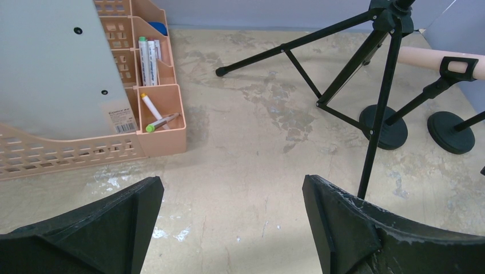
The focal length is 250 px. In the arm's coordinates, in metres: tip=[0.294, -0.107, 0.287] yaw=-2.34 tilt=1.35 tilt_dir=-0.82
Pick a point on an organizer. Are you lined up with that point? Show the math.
Organizer: pixel (34, 155)
Where the gripper would land if it went straight down: (207, 239)
Gap right in the picture ~ -0.243 m
Gap up in the picture ~ 0.091 m
Picture right, in the arm's axes = (cos(yaw), sin(yaw)) = (cos(-2.34), sin(-2.34)) = (-0.696, -0.718)
Picture up, in the arm's axes = (-sin(yaw), cos(yaw)) = (0.718, -0.696)
Move = gap right * picture right + gap up * picture up = -0.243 * (-0.696, -0.718) + 0.091 * (0.718, -0.696) = (0.234, 0.111) m
Goal = tip + move = (0.294, -0.107) + (0.234, 0.111) = (0.528, 0.004) m
Length of the move = sqrt(0.234**2 + 0.111**2) = 0.259 m
Lined up (within 0.02 m)? 0.259 >= 0.02, so no
